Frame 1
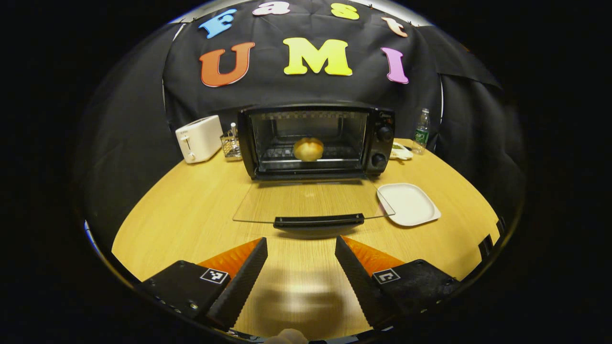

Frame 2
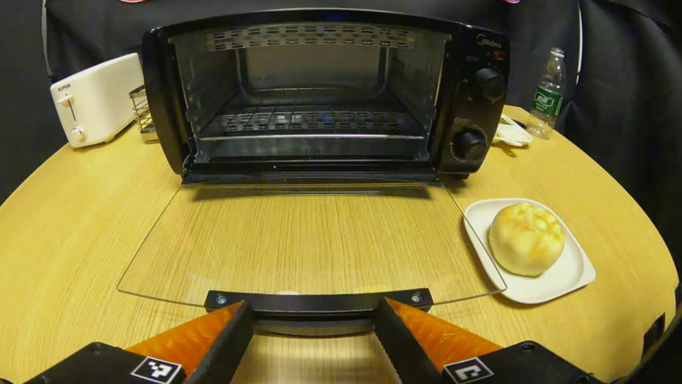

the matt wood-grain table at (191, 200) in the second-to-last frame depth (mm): 304
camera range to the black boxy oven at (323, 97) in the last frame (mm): 396
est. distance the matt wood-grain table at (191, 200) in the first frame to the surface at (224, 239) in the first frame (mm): 174
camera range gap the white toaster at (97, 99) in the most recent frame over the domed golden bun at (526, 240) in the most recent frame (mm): 102
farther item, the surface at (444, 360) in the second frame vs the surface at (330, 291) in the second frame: surface at (330, 291) in the second frame
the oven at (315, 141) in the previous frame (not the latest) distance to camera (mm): 341
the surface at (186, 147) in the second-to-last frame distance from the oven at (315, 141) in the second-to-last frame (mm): 449
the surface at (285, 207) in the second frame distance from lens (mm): 265
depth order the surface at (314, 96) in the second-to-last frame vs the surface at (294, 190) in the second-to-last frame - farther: surface at (314, 96) in the second-to-last frame
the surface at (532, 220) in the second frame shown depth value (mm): 206
